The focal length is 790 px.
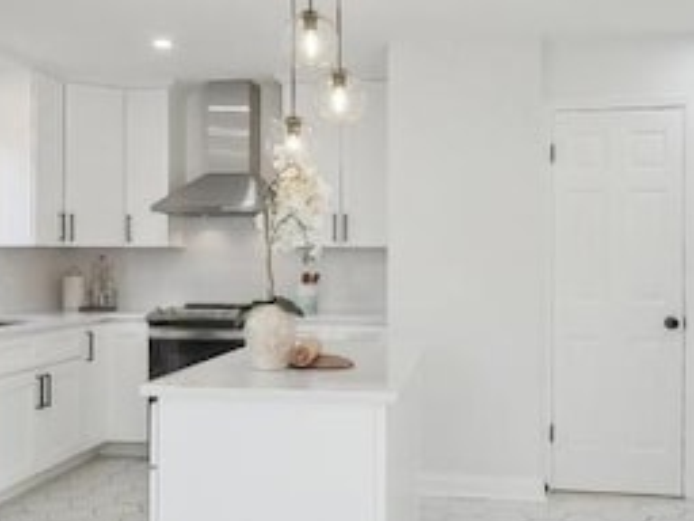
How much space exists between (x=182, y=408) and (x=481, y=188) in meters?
2.52

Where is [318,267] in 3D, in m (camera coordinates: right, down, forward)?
(-0.19, 0.05, 5.32)

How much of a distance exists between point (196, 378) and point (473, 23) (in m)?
2.52

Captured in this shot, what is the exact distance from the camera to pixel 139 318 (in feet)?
16.6

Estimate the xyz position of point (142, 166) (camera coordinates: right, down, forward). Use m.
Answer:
(-1.37, -0.62, 5.30)

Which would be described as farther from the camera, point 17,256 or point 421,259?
point 17,256

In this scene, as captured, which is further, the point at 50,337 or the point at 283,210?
the point at 50,337

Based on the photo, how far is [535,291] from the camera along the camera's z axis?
13.7 feet

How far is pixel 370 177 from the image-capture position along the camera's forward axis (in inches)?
194

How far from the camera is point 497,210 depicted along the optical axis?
4217 mm

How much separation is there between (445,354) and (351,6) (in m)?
1.86

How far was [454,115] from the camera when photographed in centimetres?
427

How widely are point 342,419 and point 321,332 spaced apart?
2618mm

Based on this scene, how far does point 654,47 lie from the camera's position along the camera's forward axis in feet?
13.8

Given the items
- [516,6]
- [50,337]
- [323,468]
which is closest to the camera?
[323,468]

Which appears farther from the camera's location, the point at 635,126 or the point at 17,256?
the point at 17,256

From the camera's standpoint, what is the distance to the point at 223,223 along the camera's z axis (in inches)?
215

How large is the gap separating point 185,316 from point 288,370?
2.60 meters

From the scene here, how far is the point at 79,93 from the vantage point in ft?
17.2

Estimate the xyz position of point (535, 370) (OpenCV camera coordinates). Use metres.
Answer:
(1.01, 0.59, 4.17)

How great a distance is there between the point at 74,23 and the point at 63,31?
179mm

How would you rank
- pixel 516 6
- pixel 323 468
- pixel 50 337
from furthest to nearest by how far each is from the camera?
pixel 50 337 → pixel 516 6 → pixel 323 468

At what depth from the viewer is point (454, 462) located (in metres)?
4.25
